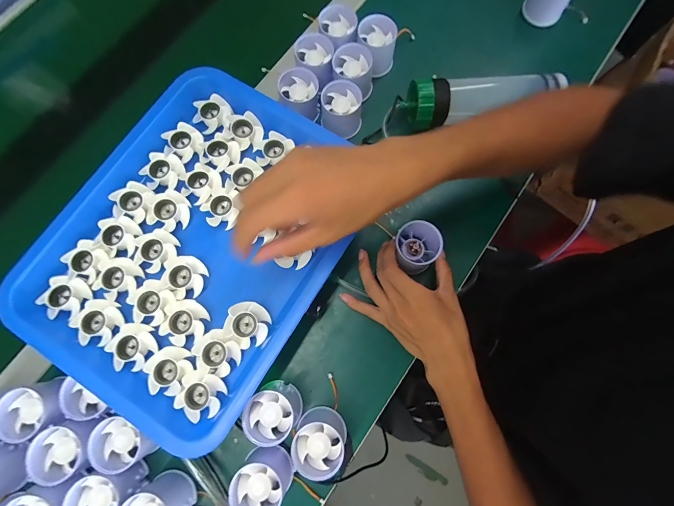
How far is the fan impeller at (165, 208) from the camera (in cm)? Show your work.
Edges: (145, 217), (190, 216)
Physical span: about 4.8 cm
Span in pixels = sqrt((190 - 145)^2 + (217 - 216)^2) = 45 px
Focal length: about 320 px
Distance from the camera = focal length * physical span / span in pixels = 320 * 4.8 / 45 = 34.1 cm
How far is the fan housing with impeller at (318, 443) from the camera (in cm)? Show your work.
Edges: (318, 406), (318, 481)
Physical span: about 8.0 cm
Span in pixels = 481 - 406 = 75 px
Distance from the camera = focal length * physical span / span in pixels = 320 * 8.0 / 75 = 34.1 cm
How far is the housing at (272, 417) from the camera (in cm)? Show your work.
Edges: (293, 384), (251, 442)
Physical span: about 7.7 cm
Span in pixels = sqrt((293 - 251)^2 + (442 - 384)^2) = 72 px
Distance from the camera = focal length * physical span / span in pixels = 320 * 7.7 / 72 = 34.2 cm
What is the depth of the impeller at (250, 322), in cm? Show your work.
Edges: (224, 324), (271, 324)
Physical span: about 4.6 cm
Span in pixels = 271 - 224 = 47 px
Distance from the camera = focal length * physical span / span in pixels = 320 * 4.6 / 47 = 31.3 cm
